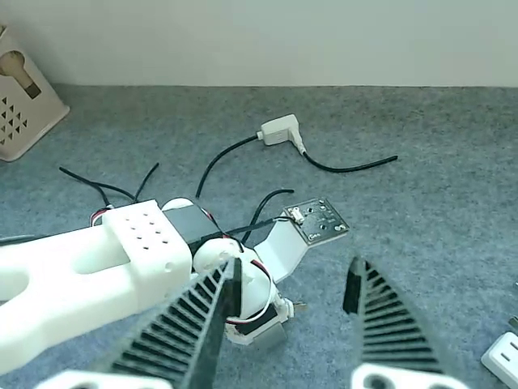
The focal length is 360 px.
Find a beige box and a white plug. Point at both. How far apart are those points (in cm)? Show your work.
Beige box: at (31, 107), depth ≈ 59.1 cm
White plug: at (276, 131), depth ≈ 47.4 cm
Gap across the image ≈ 39.8 cm
Depth gap = 59.1 − 47.4 = 11.7 cm
Total distance = √(gap across the image² + depth gap²) = √(39.8² + 11.7²) = 41.5 cm
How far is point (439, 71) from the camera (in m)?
0.501
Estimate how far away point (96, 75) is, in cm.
68.2
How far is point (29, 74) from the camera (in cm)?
57.7
